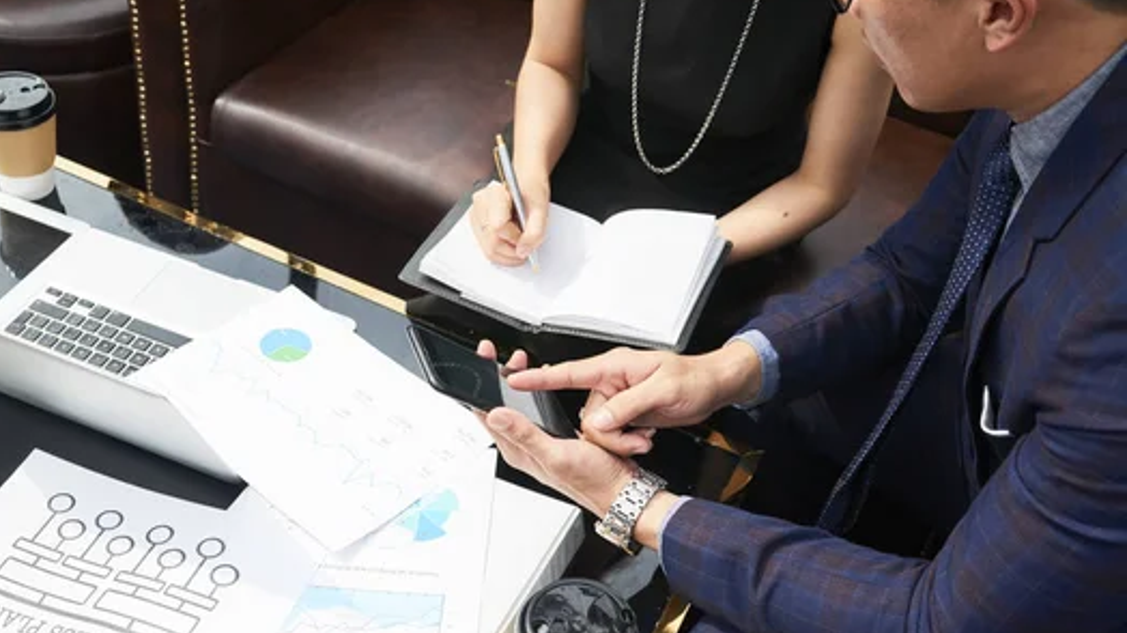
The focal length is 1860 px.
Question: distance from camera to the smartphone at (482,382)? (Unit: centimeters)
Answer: Maybe 132.6 cm.

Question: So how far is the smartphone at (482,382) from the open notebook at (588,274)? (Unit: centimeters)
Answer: ~12.3 cm

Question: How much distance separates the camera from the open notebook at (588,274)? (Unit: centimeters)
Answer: About 137.7 cm from the camera.

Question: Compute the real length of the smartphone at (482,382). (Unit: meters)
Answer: Approximately 0.140 m.

